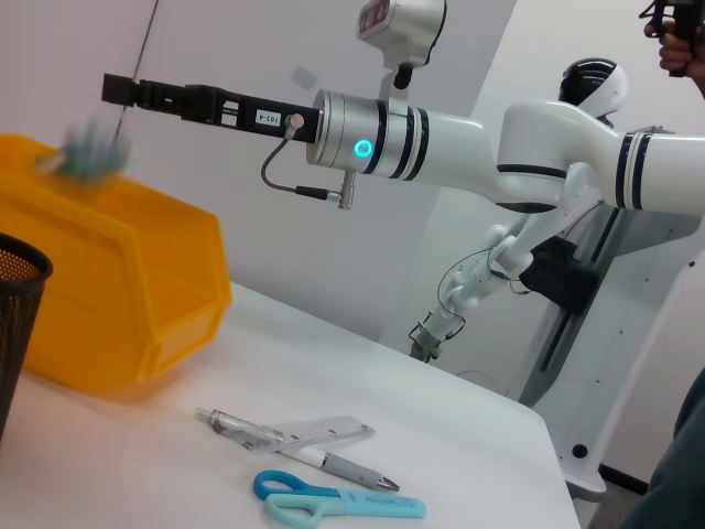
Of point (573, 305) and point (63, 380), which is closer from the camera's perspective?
point (63, 380)

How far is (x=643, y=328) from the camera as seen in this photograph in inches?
76.91

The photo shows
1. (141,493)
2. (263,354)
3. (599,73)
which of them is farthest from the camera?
(599,73)

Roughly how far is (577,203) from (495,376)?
2.700 feet

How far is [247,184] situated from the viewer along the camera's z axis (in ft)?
2.733

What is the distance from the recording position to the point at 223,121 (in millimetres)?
552

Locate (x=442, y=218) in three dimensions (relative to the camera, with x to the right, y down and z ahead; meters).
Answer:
(0.354, -0.178, 2.447)

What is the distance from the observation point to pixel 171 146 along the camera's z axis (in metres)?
0.829

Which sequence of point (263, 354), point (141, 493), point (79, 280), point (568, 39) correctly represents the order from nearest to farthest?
point (141, 493), point (79, 280), point (263, 354), point (568, 39)

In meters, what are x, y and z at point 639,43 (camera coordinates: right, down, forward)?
(1.022, -0.780, 2.357)

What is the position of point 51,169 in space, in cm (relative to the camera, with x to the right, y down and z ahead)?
(-23.7, -7.9, 54.5)

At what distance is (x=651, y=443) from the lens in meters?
2.752

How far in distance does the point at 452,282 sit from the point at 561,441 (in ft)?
1.910

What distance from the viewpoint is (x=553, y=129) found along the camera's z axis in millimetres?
594

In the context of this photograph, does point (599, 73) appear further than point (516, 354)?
No

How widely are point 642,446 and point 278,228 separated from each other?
244.2cm

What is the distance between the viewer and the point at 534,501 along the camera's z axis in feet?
1.769

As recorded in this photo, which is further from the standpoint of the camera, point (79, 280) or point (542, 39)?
point (542, 39)

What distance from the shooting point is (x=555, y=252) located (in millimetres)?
2058

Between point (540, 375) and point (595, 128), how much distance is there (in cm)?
160.5

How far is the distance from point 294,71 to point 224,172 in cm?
15.0

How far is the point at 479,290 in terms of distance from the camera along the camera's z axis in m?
2.046

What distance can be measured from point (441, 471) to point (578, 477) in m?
1.711
